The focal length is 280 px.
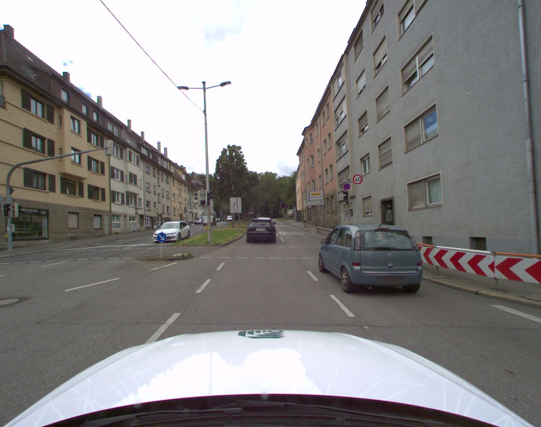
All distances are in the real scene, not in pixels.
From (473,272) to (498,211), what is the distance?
261cm

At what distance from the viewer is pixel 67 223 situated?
25.2 m

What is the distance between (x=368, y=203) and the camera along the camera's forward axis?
1885cm

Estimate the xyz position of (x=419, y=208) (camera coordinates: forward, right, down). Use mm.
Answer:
(12625, 6474, -180)

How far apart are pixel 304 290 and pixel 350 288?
3.50 ft

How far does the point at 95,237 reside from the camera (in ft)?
92.9

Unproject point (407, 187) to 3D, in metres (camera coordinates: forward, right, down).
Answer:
(13.59, 6.42, -1.18)

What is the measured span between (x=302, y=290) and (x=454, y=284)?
152 inches

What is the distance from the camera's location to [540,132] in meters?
7.29

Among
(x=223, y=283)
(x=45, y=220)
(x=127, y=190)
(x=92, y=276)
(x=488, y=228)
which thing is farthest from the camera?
(x=127, y=190)

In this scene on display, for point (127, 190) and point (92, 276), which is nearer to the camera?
point (92, 276)

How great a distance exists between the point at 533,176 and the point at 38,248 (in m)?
25.4

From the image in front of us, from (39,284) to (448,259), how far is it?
1086cm

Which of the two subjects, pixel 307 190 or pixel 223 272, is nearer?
pixel 223 272

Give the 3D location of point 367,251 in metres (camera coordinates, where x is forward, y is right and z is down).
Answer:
(5.91, 1.99, 0.78)

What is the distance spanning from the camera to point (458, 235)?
10.3 meters

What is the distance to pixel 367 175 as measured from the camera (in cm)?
1856

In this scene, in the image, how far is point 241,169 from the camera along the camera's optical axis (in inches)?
1296

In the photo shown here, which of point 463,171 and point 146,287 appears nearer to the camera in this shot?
point 146,287

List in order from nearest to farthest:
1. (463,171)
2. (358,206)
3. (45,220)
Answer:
(463,171) < (358,206) < (45,220)

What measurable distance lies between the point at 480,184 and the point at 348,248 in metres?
5.75

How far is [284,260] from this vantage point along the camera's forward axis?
11350 millimetres

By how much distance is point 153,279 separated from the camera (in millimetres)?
7632
